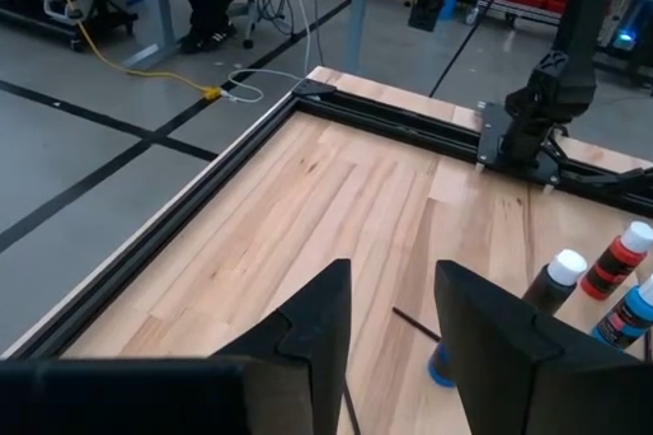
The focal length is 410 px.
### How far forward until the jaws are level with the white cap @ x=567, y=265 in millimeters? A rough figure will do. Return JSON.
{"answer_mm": 234}

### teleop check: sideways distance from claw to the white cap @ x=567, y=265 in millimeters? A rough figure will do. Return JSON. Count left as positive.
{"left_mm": -178}

